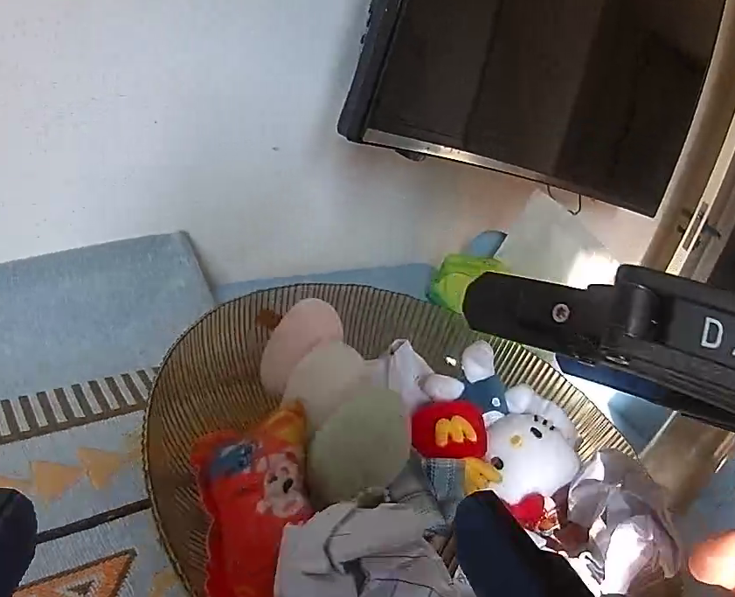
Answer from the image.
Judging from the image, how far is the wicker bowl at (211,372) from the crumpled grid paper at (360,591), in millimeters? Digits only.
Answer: 121
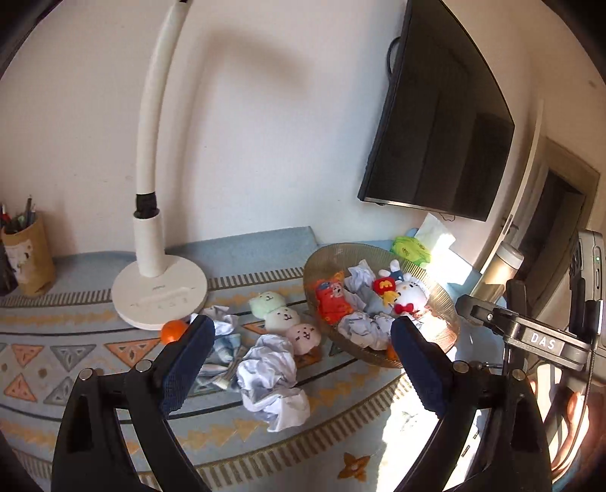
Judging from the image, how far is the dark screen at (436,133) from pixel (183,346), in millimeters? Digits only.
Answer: 558
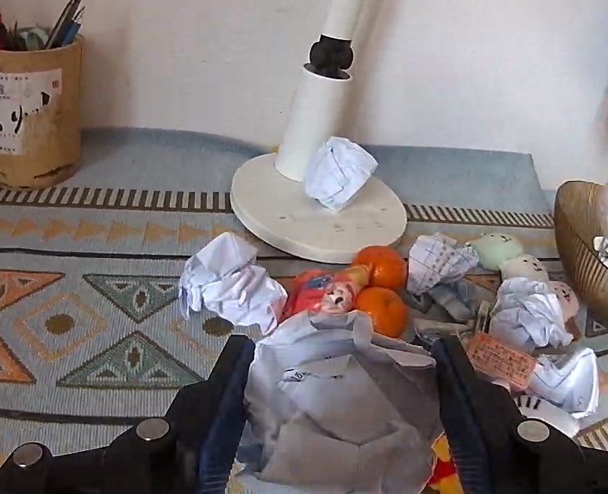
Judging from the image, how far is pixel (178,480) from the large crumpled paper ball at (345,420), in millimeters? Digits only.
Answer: 48
